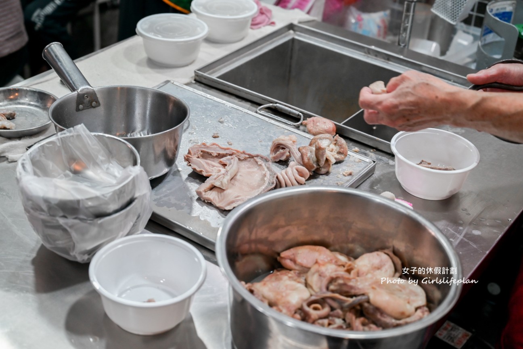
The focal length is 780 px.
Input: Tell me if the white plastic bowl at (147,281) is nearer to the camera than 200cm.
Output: Yes.
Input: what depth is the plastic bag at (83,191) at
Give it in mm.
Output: About 939mm.
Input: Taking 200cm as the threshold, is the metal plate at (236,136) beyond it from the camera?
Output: No.
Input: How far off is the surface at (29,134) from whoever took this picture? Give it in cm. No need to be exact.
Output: 126cm, roughly.
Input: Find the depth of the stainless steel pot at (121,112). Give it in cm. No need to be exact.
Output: Approximately 124cm.
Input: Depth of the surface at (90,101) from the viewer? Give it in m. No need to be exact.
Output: I'd estimate 1.19m.
